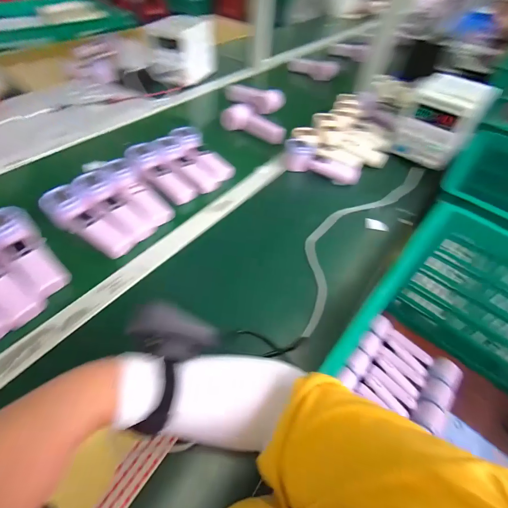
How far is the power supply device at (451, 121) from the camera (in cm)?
67.3
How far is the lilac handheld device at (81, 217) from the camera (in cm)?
47.5
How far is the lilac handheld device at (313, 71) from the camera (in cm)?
113.1
